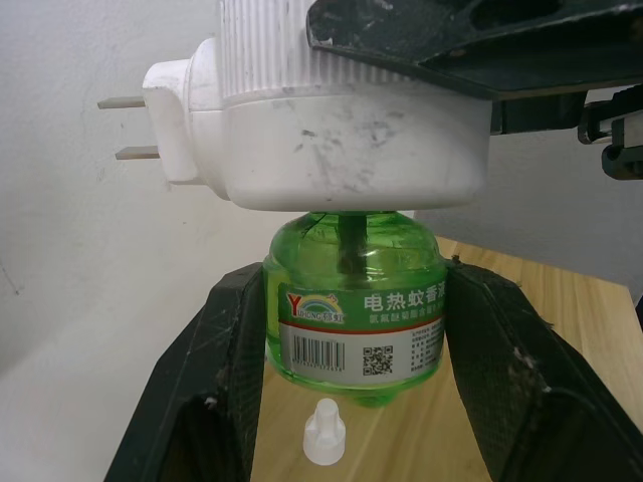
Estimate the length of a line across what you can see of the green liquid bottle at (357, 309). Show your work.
Real size ≈ 4.0 cm
Opposite edges: (265, 309), (444, 309)
Size in the image = 444 - 265 = 179 px
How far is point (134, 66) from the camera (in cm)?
22.8
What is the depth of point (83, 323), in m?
0.240
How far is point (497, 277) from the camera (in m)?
0.082
